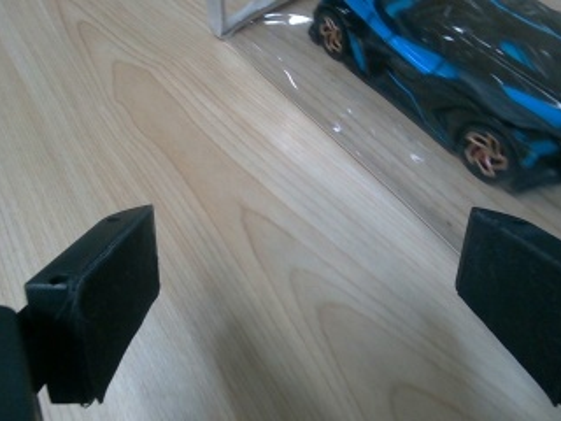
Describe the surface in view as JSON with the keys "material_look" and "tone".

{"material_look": "wood grain", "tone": "light"}

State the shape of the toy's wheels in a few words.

Round, with spoked rims

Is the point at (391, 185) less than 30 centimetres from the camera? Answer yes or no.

yes

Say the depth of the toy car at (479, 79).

12.7 centimetres

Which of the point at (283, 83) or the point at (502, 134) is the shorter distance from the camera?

the point at (502, 134)

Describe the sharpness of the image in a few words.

Slightly soft and blurry

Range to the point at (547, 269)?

7.0 centimetres

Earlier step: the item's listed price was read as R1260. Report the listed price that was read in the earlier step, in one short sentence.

The listed price was R1260.

